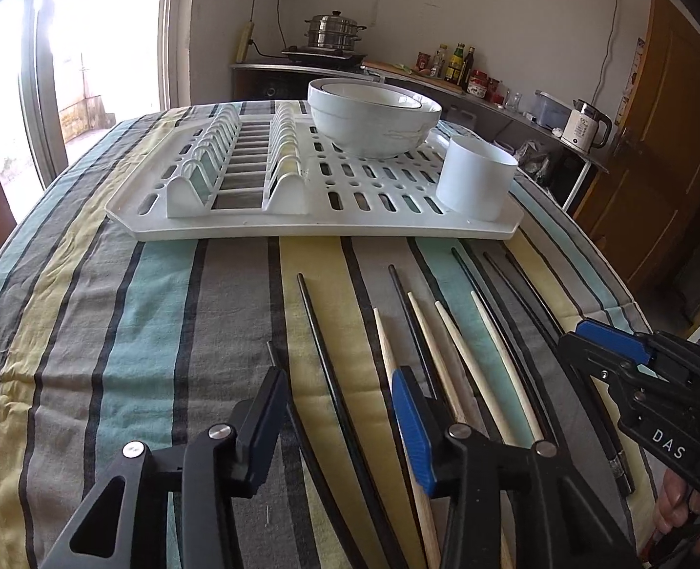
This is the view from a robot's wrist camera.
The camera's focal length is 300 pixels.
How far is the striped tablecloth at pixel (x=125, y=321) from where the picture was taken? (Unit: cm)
13.9 centimeters.
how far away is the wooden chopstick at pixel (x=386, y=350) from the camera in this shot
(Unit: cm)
15.7 centimeters.
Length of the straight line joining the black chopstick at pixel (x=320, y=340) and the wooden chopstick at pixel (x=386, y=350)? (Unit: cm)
3.5 centimeters.
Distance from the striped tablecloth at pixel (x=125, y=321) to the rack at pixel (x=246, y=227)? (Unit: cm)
9.9 centimeters.
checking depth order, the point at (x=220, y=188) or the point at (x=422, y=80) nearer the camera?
The point at (x=220, y=188).
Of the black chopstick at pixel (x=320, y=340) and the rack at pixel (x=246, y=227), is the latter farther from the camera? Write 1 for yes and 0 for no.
1
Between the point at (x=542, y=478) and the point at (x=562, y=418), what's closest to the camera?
The point at (x=542, y=478).
